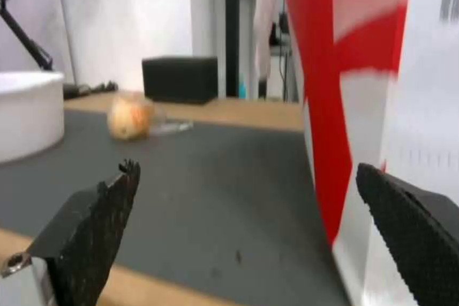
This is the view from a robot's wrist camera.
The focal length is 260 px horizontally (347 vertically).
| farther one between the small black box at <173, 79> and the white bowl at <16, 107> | The small black box |
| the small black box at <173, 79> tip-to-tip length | 229 mm |
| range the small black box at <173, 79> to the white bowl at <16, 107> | 415 mm |
